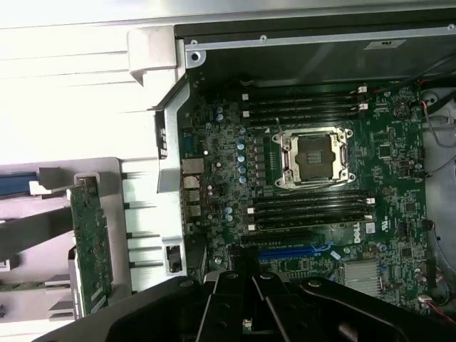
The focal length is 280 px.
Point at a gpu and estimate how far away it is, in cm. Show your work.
Position in the image: (90, 246)
Edge pixels: (84, 180), (98, 302)
Apparent span = sqrt((98 - 84)**2 + (302 - 180)**2) = 123 px
Actual span ~ 14.1 cm
Distance from the camera = focal length * actual span / apparent span = 280 * 14.1 / 123 = 32.1 cm
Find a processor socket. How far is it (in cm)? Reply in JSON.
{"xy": [314, 157], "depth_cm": 35.1}
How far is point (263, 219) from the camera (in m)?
0.348
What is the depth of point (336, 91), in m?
0.348
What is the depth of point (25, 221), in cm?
26.8
